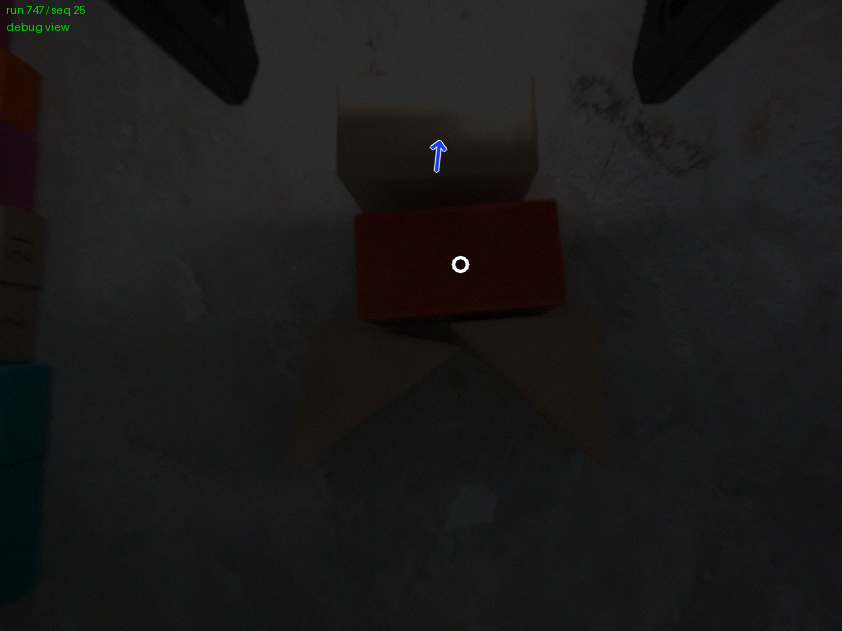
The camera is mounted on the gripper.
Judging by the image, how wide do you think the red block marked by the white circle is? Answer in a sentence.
For the red block marked by the white circle, the width is 30 millimetres.
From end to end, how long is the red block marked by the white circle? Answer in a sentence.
In the real world, the longest dimension of the red block marked by the white circle is about 59 millimetres.
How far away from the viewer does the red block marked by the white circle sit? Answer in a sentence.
From where the picture was taken, the red block marked by the white circle is about 112 millimetres away.
